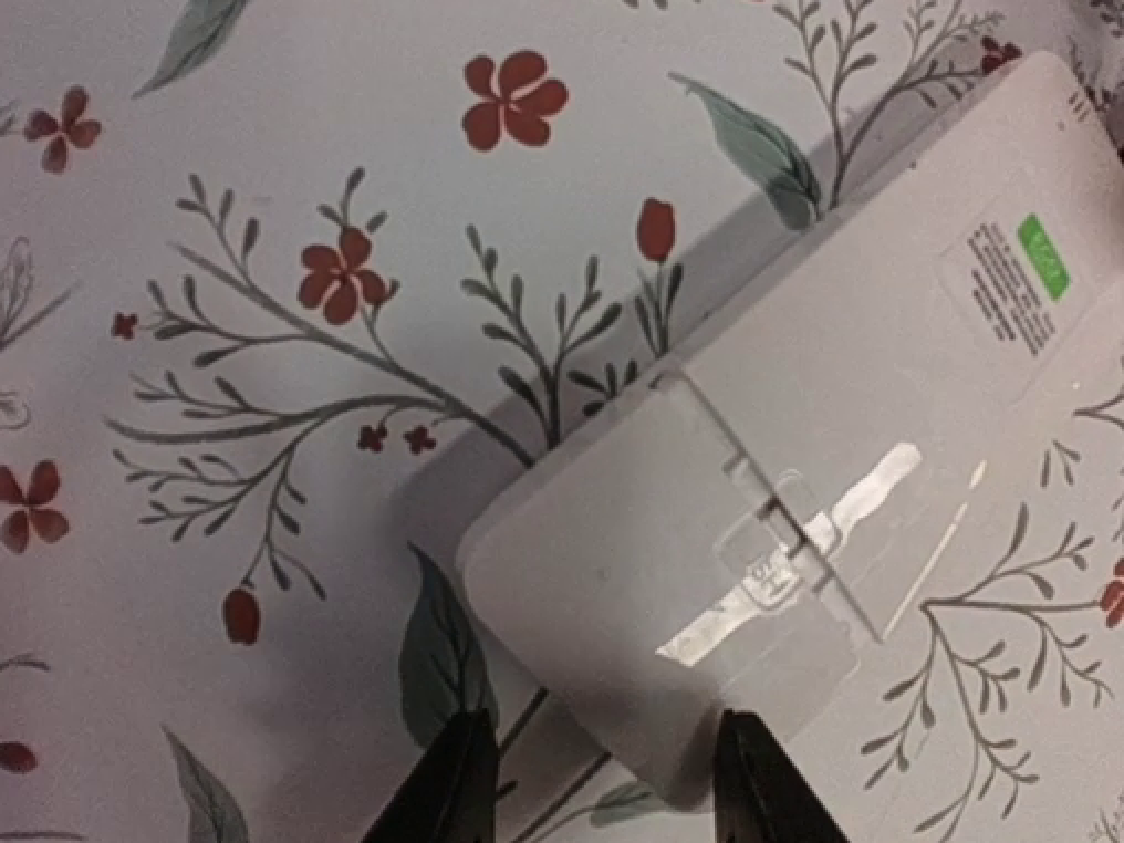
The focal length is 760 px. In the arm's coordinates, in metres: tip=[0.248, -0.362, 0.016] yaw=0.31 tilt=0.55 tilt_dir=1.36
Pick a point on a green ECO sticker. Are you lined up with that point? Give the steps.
Green ECO sticker: pixel (1036, 240)
Where the gripper would land: (606, 751)
Gap right in the image ~ 0.075 m
Gap up in the image ~ 0.074 m
Image right, in the arm's axes = (cos(yaw), sin(yaw)) = (cos(0.31), sin(0.31)) = (0.952, 0.305)
Image up, in the arm's axes = (-sin(yaw), cos(yaw)) = (-0.305, 0.952)
Move = gap right * image right + gap up * image up = 0.075 * (0.952, 0.305) + 0.074 * (-0.305, 0.952) = (0.049, 0.093) m
Target = tip + move = (0.248, -0.362) + (0.049, 0.093) = (0.297, -0.269) m
Length of the move = sqrt(0.049**2 + 0.093**2) = 0.105 m
Lined up (within 0.02 m)? 0.105 >= 0.02, so no
